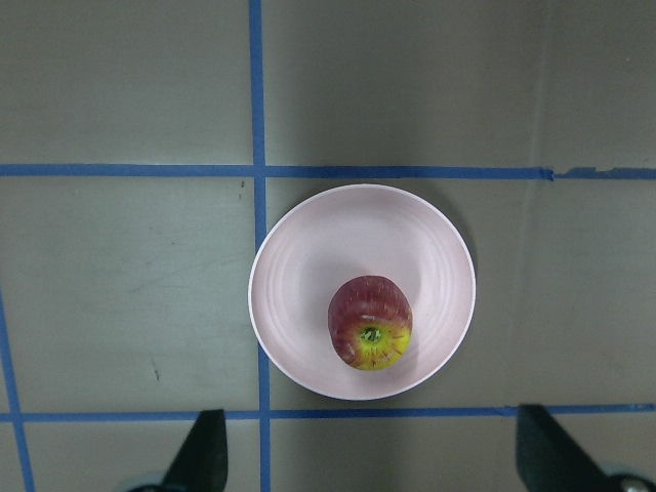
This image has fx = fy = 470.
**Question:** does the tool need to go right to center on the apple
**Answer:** yep

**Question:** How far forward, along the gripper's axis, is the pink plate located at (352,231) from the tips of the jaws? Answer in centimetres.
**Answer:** 26.8

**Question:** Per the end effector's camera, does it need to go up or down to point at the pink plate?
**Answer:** up

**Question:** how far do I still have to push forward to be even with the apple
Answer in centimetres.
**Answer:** 21.1

